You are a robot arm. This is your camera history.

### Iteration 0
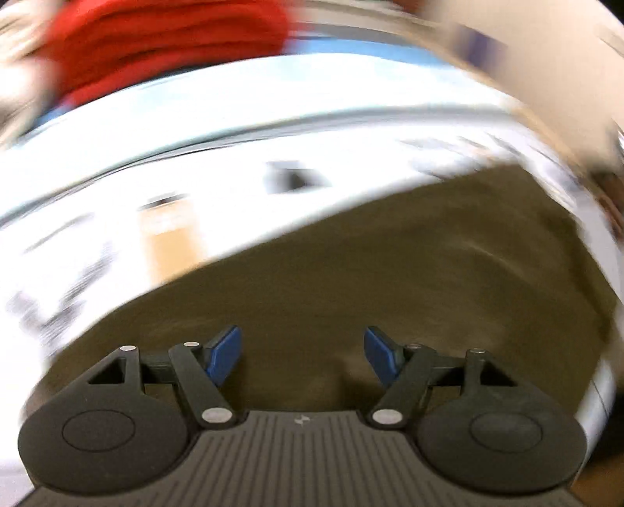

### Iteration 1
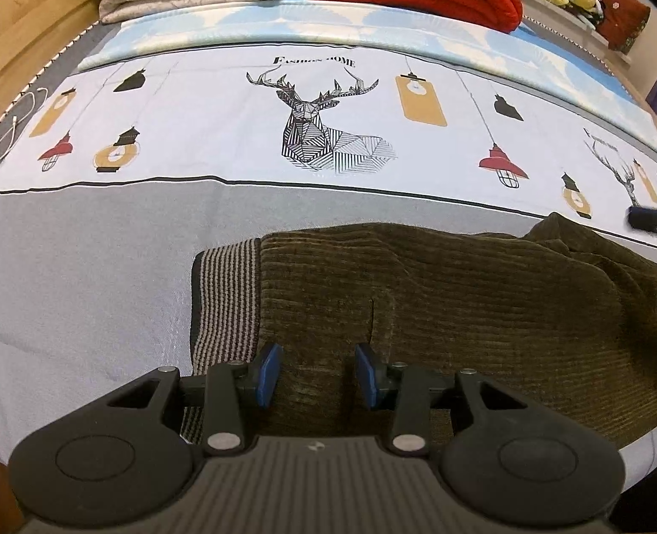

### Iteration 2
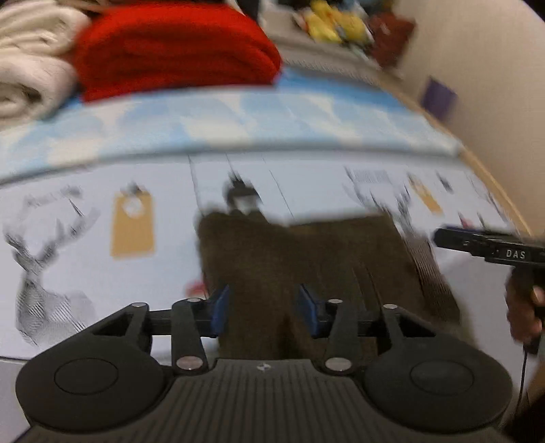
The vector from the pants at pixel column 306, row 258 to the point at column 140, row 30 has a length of 62 cm.
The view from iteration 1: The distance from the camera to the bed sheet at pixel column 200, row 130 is 33 cm.
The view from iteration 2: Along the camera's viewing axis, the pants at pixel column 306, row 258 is 26 cm out.
